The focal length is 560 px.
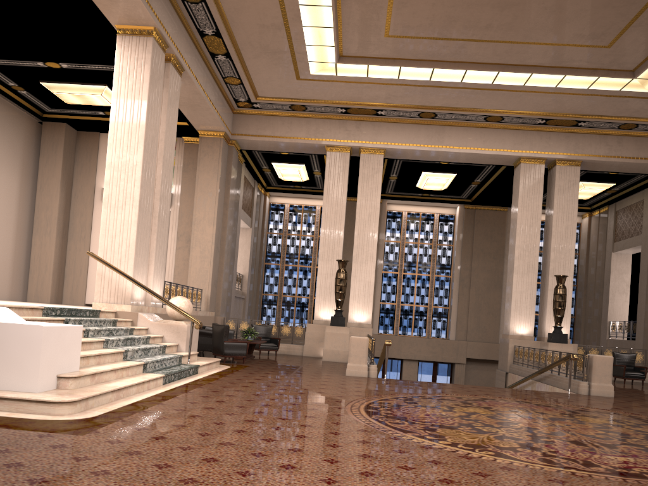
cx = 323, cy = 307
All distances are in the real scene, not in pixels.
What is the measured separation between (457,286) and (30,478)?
69.9 feet

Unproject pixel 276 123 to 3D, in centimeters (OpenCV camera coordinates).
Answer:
(-144, -553, 1676)

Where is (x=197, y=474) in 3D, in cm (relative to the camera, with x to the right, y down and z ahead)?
(-83, 110, 365)

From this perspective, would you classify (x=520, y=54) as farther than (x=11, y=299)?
No

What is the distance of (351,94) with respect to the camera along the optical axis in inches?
601

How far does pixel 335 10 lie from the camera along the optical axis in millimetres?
11289

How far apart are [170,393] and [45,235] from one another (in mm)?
11734

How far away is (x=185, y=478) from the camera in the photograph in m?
3.55

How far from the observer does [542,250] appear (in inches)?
932

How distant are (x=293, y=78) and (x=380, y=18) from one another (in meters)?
3.55

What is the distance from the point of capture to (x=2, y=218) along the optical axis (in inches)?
605

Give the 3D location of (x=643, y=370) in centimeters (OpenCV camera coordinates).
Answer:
(805, 160, 1406)

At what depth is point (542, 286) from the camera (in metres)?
16.9

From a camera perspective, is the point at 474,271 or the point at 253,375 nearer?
the point at 253,375

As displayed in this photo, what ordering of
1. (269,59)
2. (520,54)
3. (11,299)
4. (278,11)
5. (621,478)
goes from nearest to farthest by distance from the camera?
(621,478), (278,11), (520,54), (269,59), (11,299)

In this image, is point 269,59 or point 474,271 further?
point 474,271

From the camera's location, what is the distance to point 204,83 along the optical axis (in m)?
13.7

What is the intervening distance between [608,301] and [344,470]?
2001cm

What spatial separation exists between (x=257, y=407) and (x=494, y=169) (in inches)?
579

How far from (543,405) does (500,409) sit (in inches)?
50.8

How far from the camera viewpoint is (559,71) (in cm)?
1316

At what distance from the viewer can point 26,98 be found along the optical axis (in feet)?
49.8

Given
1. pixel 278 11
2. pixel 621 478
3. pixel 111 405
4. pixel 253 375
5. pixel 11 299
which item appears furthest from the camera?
pixel 11 299
